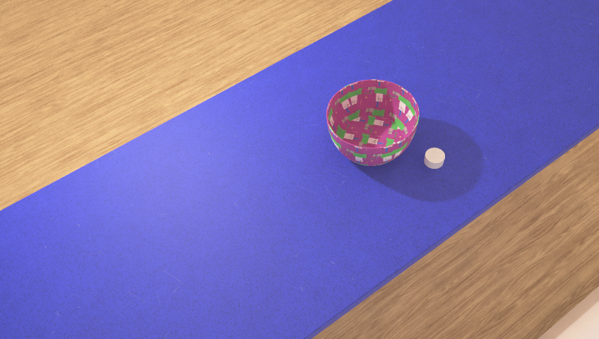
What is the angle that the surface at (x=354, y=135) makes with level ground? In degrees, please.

0°

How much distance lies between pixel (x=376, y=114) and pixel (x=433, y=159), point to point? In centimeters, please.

17.8 centimetres

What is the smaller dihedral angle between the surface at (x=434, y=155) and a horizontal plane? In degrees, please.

0°

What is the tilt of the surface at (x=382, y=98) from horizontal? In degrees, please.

77°

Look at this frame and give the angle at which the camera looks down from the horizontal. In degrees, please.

55°

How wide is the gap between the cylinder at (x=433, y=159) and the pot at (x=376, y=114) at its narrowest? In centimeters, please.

3.9 centimetres

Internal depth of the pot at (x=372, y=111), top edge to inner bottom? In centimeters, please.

9.1 centimetres

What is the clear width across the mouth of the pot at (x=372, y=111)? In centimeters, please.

18.6 centimetres

